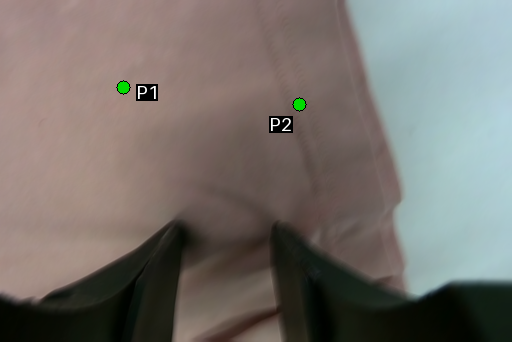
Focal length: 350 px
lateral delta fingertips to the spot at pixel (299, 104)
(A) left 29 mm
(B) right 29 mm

B

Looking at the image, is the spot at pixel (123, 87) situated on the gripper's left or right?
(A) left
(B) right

A

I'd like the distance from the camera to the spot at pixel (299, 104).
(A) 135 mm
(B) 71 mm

A

